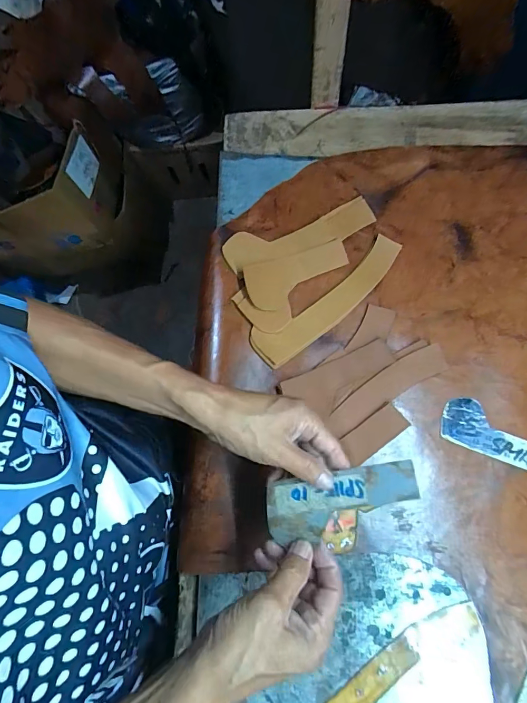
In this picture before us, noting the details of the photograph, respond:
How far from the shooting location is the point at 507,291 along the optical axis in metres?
0.458

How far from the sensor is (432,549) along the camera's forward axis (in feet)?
1.314

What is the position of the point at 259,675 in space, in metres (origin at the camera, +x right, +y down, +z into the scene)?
(-0.003, 0.219, 0.262)

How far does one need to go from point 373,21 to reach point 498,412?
118.2cm

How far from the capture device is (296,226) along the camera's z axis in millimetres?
492

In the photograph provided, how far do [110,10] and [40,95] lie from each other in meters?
0.437

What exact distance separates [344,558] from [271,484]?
135 mm

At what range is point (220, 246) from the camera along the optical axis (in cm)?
49.5

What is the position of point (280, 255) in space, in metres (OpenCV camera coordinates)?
(0.020, -0.118, 0.475)

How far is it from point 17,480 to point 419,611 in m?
0.394

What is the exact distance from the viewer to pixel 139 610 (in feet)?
1.063

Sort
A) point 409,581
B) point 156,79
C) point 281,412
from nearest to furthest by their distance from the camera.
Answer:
point 281,412 → point 409,581 → point 156,79

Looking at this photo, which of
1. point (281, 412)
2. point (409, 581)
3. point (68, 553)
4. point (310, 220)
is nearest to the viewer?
point (68, 553)

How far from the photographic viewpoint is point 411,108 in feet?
1.744

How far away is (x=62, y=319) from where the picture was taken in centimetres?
33.1

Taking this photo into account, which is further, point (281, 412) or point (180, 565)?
point (180, 565)

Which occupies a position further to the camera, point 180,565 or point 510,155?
point 510,155

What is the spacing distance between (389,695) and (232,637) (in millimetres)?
219

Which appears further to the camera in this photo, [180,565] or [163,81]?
[163,81]

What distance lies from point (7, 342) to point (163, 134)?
50.78 inches

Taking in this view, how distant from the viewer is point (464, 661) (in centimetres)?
37.7

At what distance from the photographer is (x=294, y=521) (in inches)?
13.29

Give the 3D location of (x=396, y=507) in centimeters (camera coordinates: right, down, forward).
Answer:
(14.2, 16.7, 41.3)
